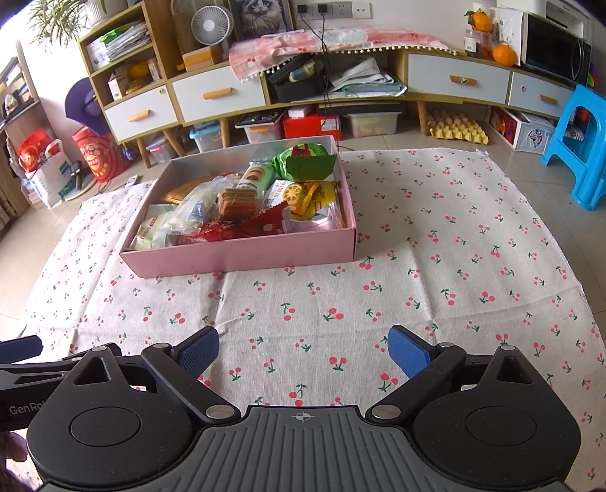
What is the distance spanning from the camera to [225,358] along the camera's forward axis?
8.76 inches

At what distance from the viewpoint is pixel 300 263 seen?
275 millimetres

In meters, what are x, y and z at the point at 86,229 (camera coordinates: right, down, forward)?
(-0.380, -0.054, 0.386)

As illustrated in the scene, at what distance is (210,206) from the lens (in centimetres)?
27.8

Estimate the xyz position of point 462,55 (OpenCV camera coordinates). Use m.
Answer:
(0.585, -0.760, 0.716)

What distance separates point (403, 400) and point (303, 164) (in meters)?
0.26

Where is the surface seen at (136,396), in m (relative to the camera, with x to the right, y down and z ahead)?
(-0.042, 0.034, 0.056)

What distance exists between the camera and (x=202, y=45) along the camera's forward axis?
849 mm

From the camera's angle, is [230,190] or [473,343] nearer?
[473,343]

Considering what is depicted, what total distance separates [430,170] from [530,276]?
20.7 cm

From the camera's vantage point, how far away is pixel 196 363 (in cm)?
10.0

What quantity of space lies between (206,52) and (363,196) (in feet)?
3.06

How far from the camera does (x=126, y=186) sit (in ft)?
3.58

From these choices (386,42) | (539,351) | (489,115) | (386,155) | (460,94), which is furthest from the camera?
(489,115)

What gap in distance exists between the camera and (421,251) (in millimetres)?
272

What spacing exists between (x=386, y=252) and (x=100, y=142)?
1506 mm

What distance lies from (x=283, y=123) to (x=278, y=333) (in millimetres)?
991

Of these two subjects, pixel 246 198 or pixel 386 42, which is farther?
pixel 386 42

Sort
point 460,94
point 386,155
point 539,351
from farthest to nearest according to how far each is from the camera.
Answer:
point 460,94 > point 386,155 > point 539,351

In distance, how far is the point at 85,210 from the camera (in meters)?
0.43

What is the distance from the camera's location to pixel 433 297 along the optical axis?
0.776 feet

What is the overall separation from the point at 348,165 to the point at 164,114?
0.99 metres
